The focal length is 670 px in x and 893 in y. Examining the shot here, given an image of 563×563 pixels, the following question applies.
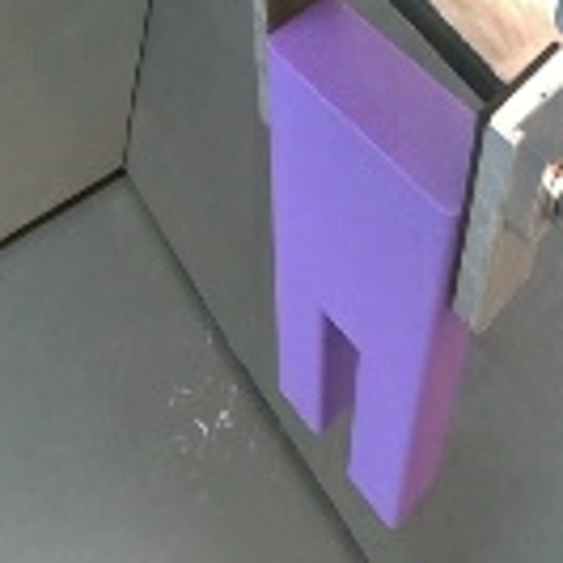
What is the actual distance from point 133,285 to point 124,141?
0.093 metres

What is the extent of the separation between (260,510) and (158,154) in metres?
0.216

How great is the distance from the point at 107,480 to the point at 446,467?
20.9cm

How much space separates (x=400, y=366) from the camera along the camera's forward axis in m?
0.155

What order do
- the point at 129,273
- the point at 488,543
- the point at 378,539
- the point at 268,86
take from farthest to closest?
the point at 129,273 > the point at 378,539 > the point at 488,543 > the point at 268,86

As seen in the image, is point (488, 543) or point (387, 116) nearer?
point (387, 116)

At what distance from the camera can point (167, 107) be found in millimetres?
508

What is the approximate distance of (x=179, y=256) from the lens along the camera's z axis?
494mm

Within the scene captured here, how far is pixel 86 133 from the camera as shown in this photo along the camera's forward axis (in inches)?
20.26

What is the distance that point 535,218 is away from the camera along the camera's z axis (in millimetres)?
106

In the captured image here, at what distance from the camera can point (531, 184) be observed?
0.334 feet

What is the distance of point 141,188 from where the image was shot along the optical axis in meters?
0.519

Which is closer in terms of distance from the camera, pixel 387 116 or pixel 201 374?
pixel 387 116

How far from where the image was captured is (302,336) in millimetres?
191

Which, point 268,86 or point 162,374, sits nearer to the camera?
point 268,86

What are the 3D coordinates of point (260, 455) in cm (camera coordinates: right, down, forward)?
(-1.3, 8.5, 43.4)

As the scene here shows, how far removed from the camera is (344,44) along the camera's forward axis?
0.145m

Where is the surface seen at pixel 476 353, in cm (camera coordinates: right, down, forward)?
(11.1, 3.1, 36.8)

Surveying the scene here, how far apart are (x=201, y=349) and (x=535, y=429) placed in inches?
9.03

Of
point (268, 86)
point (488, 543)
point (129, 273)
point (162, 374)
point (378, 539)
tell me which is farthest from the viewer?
point (129, 273)

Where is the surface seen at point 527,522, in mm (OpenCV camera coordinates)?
(134, 99, 347)

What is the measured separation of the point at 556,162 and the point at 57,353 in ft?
1.360

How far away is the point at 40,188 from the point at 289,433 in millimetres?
232
